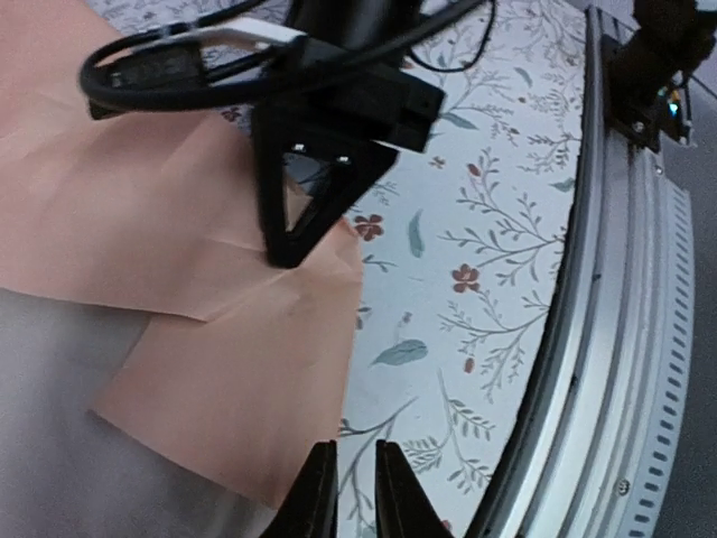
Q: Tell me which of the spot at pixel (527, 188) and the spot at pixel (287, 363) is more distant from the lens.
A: My answer is the spot at pixel (527, 188).
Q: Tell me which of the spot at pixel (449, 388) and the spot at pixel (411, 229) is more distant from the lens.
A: That would be the spot at pixel (411, 229).
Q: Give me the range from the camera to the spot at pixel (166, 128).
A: That's 0.199 m.
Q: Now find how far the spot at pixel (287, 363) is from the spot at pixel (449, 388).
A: The distance is about 0.085 m.
